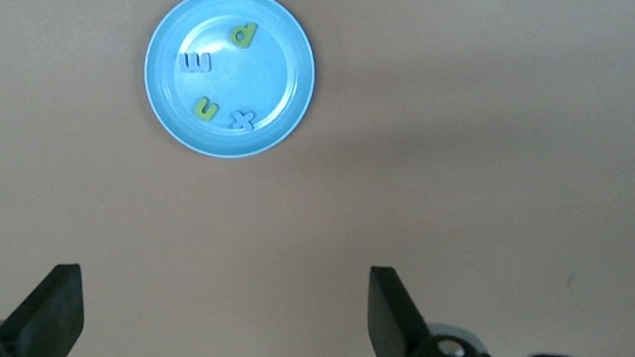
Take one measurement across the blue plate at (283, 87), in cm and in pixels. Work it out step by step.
Physical span ≈ 20.1 cm
Edge pixels: (144, 73), (314, 73)
Span in the image = 314 - 144 = 170 px
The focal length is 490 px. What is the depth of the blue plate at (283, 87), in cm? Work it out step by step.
Depth = focal length × physical span / span in the image = 490 × 20.1 / 170 = 57.9 cm
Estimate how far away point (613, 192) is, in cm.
62.1
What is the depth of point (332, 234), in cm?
62.6
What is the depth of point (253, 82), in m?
0.593
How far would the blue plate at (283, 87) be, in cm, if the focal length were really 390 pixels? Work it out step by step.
Depth = focal length × physical span / span in the image = 390 × 20.1 / 170 = 46.1 cm
